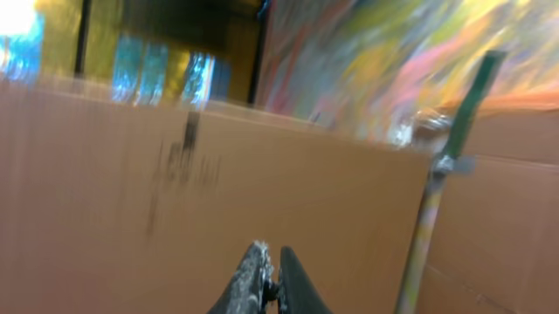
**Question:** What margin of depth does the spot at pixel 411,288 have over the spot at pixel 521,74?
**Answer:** Around 18.0 cm, I think.

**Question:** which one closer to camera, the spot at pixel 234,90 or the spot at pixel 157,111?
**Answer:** The spot at pixel 157,111, by the look of it.

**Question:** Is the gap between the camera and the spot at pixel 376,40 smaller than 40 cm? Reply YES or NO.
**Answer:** NO

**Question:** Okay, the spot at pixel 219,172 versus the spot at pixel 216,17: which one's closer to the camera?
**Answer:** Should be the spot at pixel 219,172.

